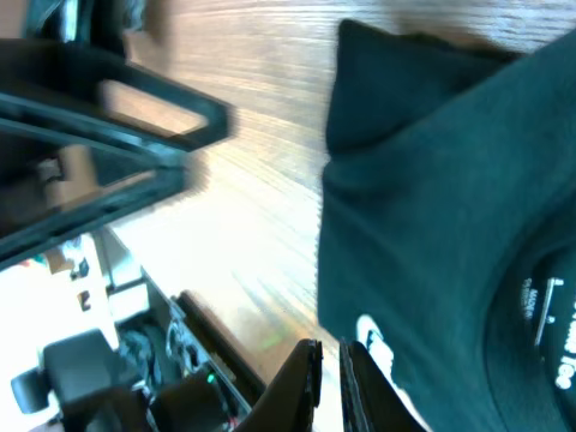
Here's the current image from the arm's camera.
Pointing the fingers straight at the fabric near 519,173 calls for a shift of 56 mm to the right and 35 mm up.
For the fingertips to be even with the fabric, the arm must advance 38 mm.
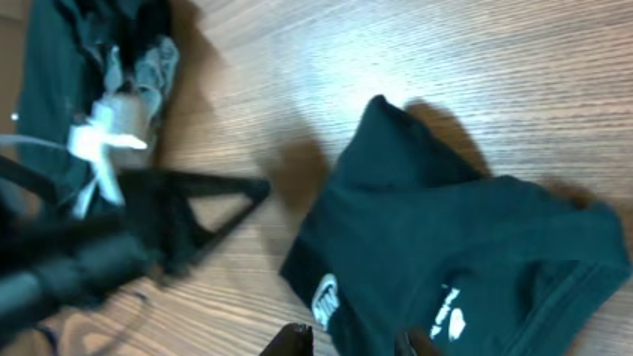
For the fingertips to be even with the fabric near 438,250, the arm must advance 154 mm.
